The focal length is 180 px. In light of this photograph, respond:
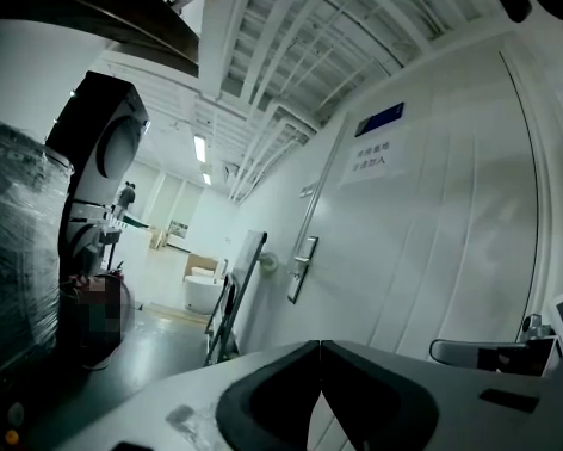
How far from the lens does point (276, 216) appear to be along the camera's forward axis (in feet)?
5.60

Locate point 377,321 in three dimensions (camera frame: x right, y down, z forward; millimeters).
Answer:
(250, 253, 388)

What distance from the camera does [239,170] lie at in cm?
378.3

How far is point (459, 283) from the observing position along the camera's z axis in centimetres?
24.9

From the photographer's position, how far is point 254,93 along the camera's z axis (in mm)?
1678

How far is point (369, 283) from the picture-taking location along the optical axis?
470 millimetres

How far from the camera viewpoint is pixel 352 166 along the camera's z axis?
0.81m

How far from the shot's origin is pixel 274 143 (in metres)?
2.31

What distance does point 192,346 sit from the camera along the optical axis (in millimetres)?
1261

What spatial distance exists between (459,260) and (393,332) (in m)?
0.24

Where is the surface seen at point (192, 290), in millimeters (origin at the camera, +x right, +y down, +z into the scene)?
(-1303, 889, 2422)

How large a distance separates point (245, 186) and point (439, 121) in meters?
4.51

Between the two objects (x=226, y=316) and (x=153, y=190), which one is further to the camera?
(x=153, y=190)

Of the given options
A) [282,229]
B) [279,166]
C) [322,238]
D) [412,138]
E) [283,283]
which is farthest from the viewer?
[279,166]

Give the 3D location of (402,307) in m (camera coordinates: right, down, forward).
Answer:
(0.292, 0.195, 0.346)

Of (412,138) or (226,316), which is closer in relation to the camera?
(412,138)

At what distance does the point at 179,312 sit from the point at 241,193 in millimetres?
3959

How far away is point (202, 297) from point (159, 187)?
4.92 metres

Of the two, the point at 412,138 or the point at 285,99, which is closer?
the point at 412,138

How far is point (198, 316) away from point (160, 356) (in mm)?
1066

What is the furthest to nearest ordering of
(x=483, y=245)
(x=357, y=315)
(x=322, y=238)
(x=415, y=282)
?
1. (x=322, y=238)
2. (x=357, y=315)
3. (x=415, y=282)
4. (x=483, y=245)

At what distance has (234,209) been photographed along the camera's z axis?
20.457 feet

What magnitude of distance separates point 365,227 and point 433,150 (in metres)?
0.34
